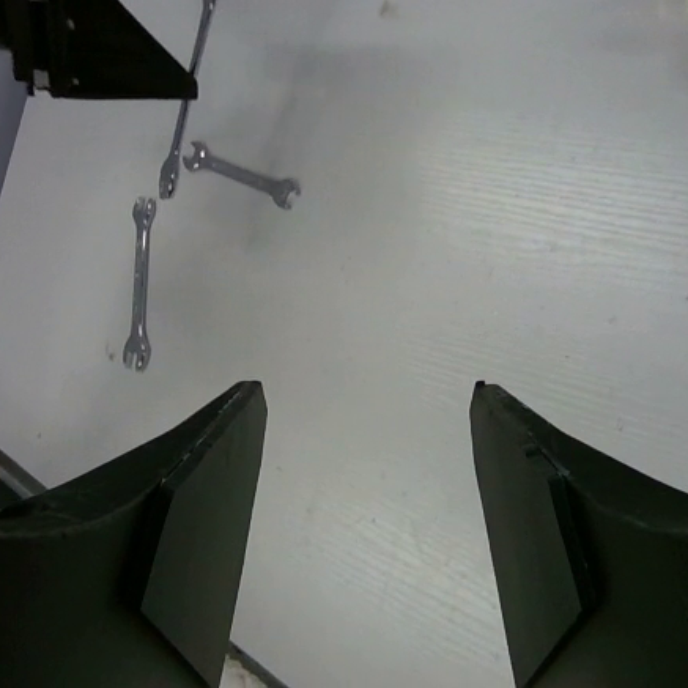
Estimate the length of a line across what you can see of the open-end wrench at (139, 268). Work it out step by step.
Real size ~ 14.9 cm
Opposite edges: (136, 370), (142, 197)
Apparent size = sqrt((142 - 136)**2 + (370 - 197)**2) = 173 px
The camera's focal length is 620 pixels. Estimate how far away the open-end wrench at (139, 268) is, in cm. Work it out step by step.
Depth = focal length * real size / apparent size = 620 * 14.9 / 173 = 53.4 cm
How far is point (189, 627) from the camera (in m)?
0.091
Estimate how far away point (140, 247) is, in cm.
52.6
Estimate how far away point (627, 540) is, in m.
0.057
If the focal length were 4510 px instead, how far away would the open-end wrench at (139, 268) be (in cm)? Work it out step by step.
Depth = focal length * real size / apparent size = 4510 * 14.9 / 173 = 388.4 cm
